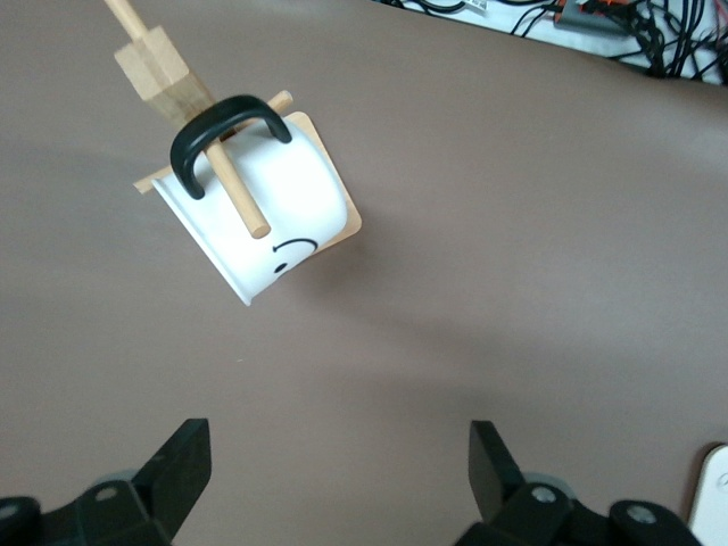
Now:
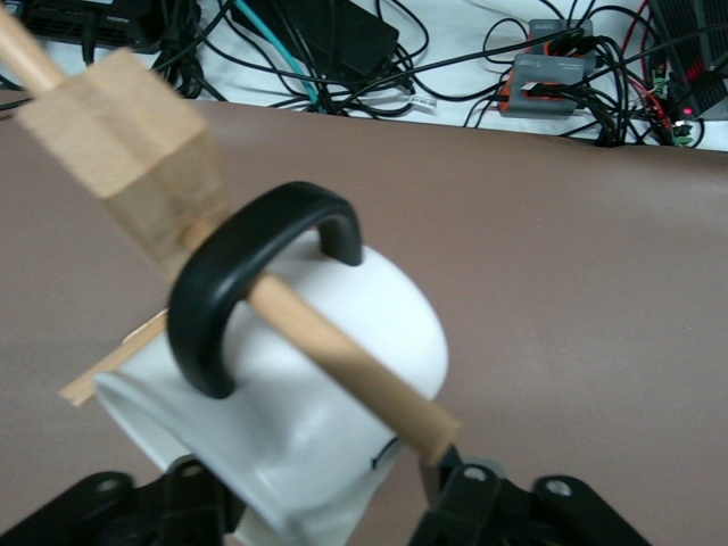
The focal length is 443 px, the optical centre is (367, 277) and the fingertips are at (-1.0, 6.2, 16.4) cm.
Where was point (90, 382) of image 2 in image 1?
[149, 182]
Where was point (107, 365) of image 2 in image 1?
[157, 176]
